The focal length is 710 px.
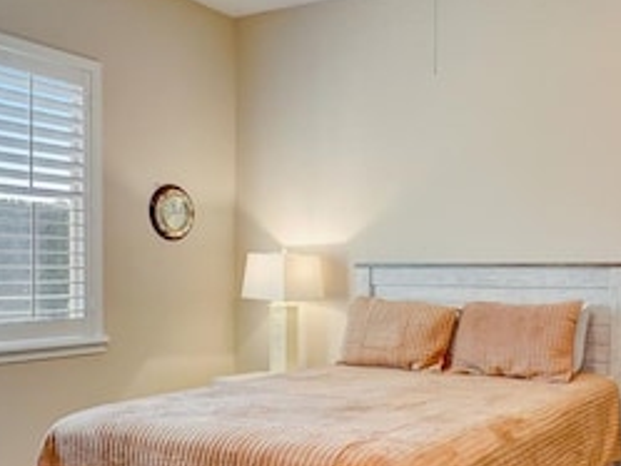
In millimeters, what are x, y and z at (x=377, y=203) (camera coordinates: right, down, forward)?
(432, -175, 4326)

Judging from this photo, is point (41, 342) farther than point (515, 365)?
Yes

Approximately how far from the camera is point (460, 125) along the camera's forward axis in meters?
3.98

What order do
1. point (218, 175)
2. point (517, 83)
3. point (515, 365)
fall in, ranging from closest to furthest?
point (515, 365) < point (517, 83) < point (218, 175)

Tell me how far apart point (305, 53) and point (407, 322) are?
1988 mm

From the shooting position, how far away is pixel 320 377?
3.34 m

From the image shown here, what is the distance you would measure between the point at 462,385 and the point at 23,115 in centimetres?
253

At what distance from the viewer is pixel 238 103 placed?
503 centimetres

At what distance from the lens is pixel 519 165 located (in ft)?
12.3

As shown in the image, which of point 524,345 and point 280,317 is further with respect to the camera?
point 280,317

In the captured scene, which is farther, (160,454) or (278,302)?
(278,302)

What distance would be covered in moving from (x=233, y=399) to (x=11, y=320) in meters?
1.54

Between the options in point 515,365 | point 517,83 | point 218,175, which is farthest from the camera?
point 218,175

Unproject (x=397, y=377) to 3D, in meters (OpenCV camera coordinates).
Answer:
(0.42, 0.68, 3.29)

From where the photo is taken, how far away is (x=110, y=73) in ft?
14.0

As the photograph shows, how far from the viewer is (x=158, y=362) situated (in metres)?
4.47

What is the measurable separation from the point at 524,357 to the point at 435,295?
85cm

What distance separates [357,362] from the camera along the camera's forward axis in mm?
3686

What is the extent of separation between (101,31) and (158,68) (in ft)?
1.39

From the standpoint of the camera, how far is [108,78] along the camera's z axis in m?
4.26

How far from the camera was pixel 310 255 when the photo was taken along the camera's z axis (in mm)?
4587

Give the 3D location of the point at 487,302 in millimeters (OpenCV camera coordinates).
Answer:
(940, 368, 3624)

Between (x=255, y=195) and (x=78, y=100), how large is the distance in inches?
49.8
